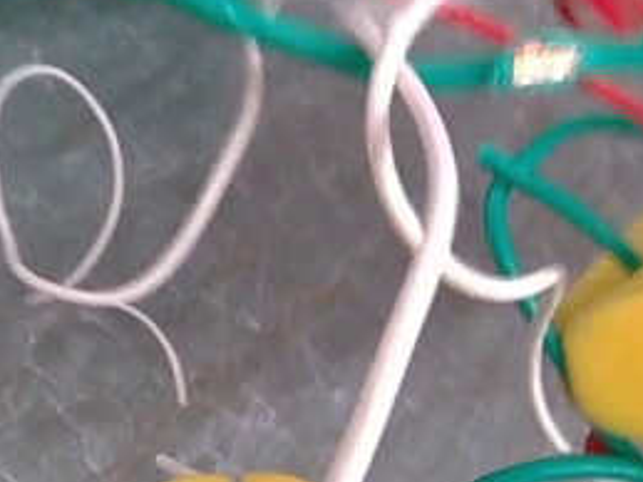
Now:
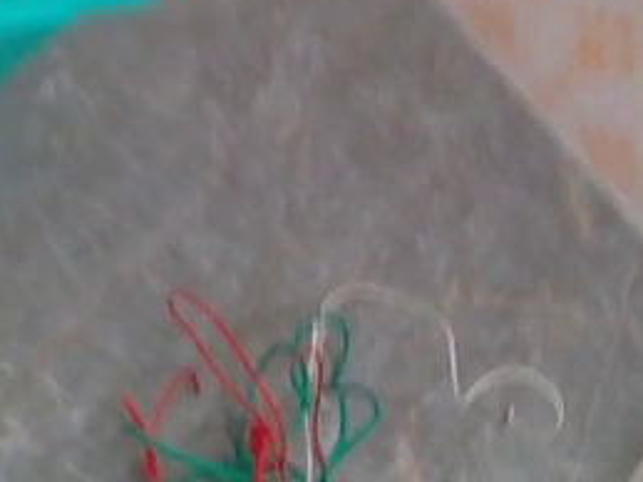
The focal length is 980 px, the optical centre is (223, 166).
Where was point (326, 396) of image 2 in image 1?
out of view
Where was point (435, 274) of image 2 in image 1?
out of view
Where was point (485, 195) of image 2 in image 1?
out of view
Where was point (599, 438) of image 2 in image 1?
out of view
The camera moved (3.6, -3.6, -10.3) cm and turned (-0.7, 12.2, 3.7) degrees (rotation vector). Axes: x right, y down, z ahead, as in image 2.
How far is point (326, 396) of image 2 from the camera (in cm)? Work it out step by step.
Match in image 1: out of view, so can't triangulate
Depth ≈ 44.9 cm
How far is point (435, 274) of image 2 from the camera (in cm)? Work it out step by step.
Match in image 1: out of view, so can't triangulate
Depth ≈ 53.7 cm
